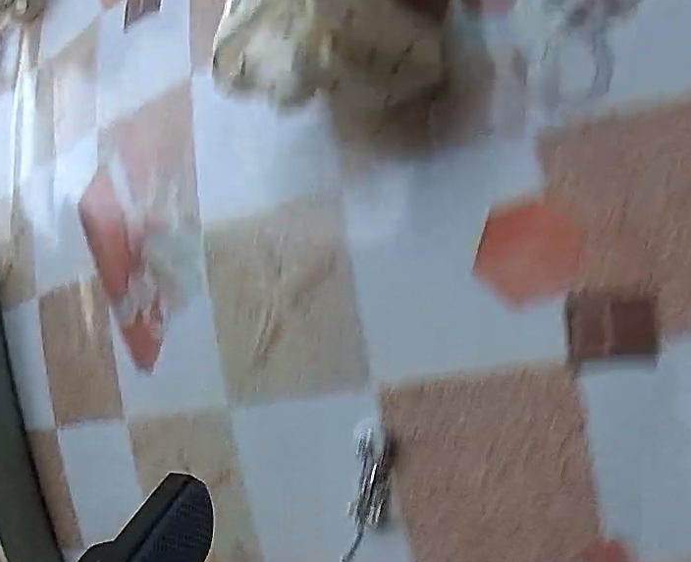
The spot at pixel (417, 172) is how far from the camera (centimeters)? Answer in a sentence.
Relative to the camera, the spot at pixel (417, 172) sits at a depth of 18.5 cm.
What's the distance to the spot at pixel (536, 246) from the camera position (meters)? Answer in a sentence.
The estimated depth of the spot at pixel (536, 246) from the camera is 0.166 m.
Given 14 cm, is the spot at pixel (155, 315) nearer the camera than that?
no
